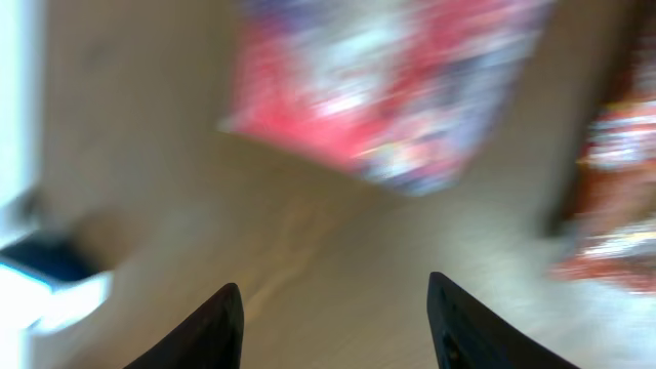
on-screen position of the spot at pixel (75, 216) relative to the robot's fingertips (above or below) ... above
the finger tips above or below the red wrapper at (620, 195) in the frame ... below
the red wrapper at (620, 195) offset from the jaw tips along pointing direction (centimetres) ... 7.4
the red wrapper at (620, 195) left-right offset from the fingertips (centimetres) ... right 14.5
